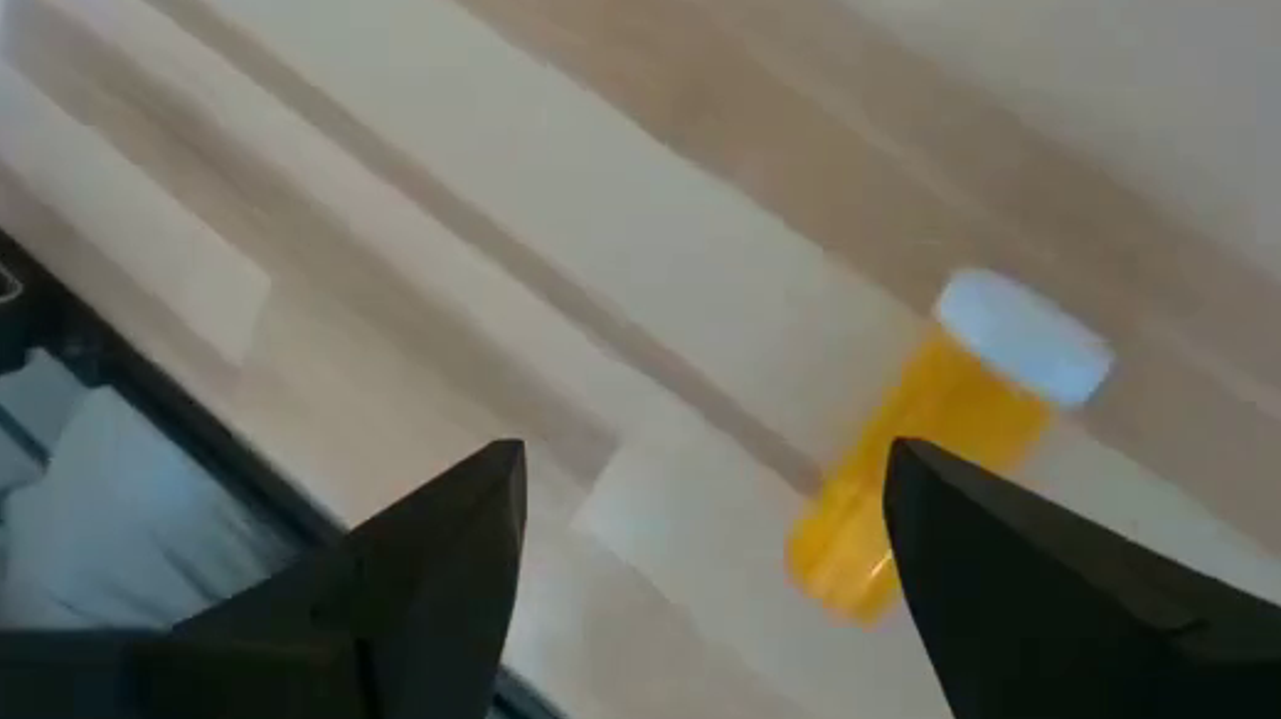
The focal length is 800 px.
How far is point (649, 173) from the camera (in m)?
0.16
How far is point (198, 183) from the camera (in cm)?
20.7
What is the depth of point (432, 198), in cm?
18.0
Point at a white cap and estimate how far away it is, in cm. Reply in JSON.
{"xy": [1001, 318], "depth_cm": 13.1}
